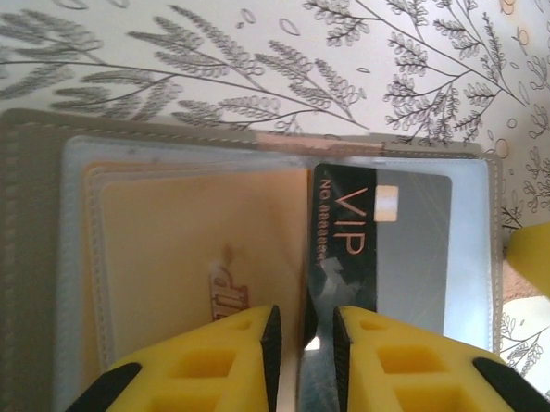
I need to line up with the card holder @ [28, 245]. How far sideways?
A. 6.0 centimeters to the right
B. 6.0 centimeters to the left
B

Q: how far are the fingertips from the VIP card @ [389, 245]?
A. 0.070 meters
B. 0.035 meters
B

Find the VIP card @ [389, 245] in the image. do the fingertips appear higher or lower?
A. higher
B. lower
B

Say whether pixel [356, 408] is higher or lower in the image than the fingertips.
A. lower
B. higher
A

